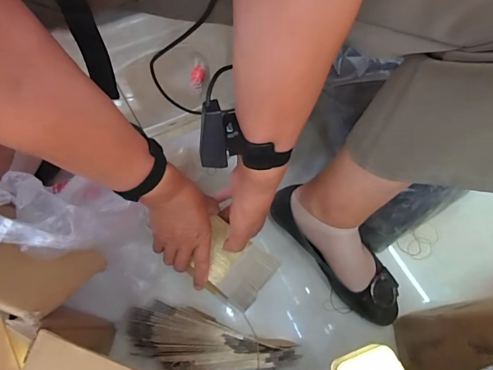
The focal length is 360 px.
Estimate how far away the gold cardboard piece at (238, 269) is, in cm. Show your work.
Endpoints: (210, 217), (277, 268)
Real size ≈ 12.3 cm
Size in pixels = √((277 - 210)² + (268 - 217)²) = 84 px
Depth = focal length · real size / size in pixels = 360 · 12.3 / 84 = 52.7 cm
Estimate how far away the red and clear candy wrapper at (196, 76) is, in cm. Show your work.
Endpoints: (202, 61), (193, 88)
Real size ≈ 5.7 cm
Size in pixels = √((202 - 193)² + (88 - 61)²) = 28 px
Depth = focal length · real size / size in pixels = 360 · 5.7 / 28 = 73.3 cm
